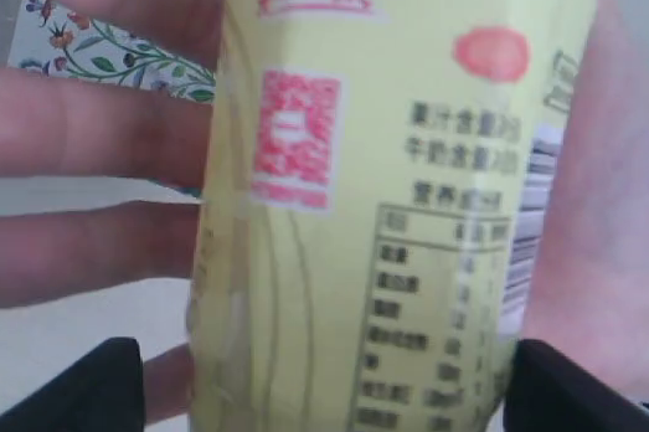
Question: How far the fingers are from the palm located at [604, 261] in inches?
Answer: Approximately 2.6 inches

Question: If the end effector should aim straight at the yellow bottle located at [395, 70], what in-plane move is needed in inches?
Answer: Right: 0.3 inches, up: 2.5 inches

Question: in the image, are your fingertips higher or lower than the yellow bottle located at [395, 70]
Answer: Lower

